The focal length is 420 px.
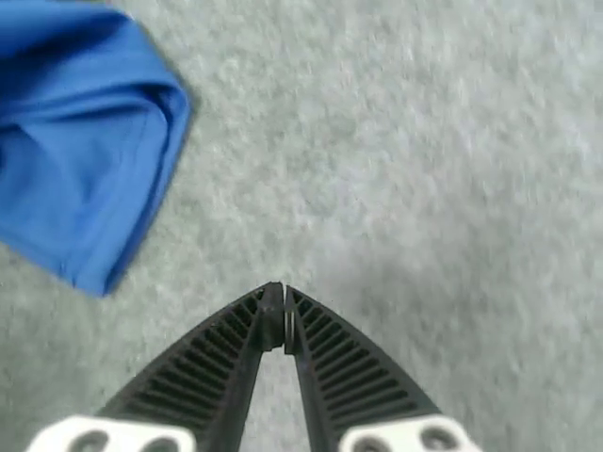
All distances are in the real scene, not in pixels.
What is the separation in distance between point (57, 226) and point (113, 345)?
0.058 meters

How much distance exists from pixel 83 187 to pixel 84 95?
0.039 metres

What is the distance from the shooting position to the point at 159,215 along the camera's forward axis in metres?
0.195

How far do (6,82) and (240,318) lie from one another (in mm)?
151

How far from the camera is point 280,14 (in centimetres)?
19.9

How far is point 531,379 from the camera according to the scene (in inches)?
8.93

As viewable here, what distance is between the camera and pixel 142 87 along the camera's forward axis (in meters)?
0.187

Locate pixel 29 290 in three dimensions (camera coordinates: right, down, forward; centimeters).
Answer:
(-12.3, 2.8, 18.7)

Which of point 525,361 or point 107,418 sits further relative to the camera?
point 525,361

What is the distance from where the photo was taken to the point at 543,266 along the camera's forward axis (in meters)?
0.225

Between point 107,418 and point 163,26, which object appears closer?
point 107,418

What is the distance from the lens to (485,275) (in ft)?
0.722

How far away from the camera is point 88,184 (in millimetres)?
188

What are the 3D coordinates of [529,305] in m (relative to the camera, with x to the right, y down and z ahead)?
(0.115, 0.042, 0.225)

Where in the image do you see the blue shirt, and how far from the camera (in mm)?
(76,140), 186 mm

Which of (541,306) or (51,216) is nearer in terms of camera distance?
(51,216)

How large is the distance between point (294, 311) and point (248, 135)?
10.6 cm

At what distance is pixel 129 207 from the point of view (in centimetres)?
18.8
